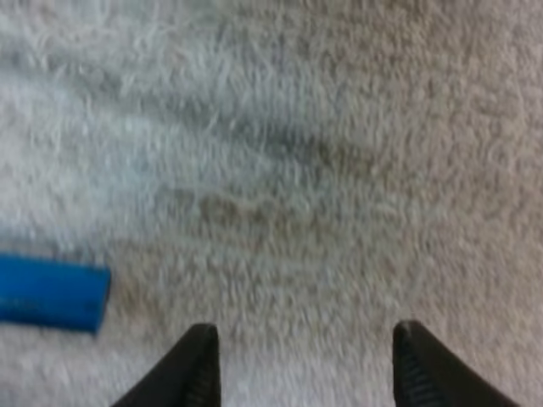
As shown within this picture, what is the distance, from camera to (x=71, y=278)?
14.2cm

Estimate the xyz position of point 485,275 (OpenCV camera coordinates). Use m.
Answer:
(0.065, 0.020, 0.164)

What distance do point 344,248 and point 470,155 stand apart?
0.05m

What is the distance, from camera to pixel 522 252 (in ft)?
0.54

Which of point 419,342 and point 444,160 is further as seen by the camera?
point 444,160

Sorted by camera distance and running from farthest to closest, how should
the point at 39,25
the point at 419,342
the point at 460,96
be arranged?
1. the point at 460,96
2. the point at 39,25
3. the point at 419,342

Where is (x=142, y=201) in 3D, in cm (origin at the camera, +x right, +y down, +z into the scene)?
(-3.7, -0.3, 14.3)

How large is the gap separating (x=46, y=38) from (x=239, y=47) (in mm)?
47

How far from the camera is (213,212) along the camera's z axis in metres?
0.15

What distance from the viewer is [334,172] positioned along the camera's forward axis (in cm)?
14.8

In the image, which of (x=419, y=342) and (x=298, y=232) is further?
(x=298, y=232)

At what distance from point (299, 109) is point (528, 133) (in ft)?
0.22

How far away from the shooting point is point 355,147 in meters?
0.15

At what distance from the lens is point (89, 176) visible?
13.9cm

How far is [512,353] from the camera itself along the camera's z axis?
17.4cm

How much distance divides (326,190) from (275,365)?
0.06 meters

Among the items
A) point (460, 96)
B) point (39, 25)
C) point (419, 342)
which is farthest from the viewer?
point (460, 96)

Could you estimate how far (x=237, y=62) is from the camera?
136mm

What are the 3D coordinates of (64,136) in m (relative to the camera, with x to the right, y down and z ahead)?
(-0.055, -0.020, 0.135)

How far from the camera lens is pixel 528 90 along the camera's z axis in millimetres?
149

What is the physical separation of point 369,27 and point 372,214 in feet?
0.17

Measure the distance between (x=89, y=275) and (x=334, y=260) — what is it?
2.76 inches
